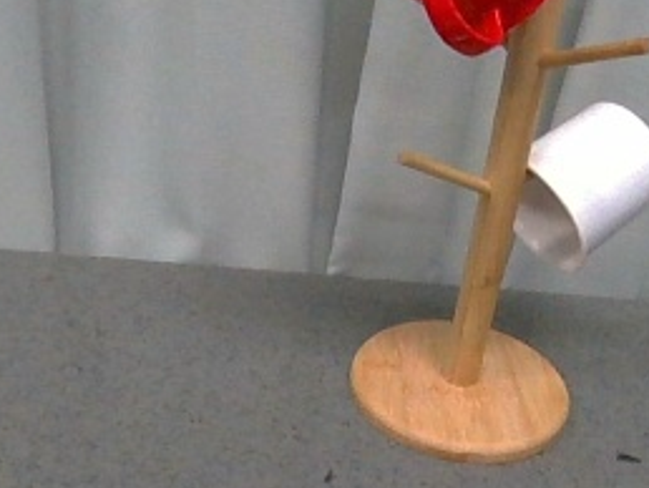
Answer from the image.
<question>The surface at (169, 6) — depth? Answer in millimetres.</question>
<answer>About 647 mm.</answer>
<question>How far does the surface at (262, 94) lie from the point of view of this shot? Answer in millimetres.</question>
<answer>Depth: 668 mm.</answer>
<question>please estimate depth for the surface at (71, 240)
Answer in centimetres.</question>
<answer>It's about 73 cm away.</answer>
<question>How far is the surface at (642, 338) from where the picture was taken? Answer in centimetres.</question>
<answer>Depth: 70 cm.</answer>
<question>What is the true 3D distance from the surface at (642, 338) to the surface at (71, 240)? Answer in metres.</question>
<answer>The distance is about 0.41 m.</answer>
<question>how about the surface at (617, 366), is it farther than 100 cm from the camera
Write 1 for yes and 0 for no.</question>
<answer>0</answer>
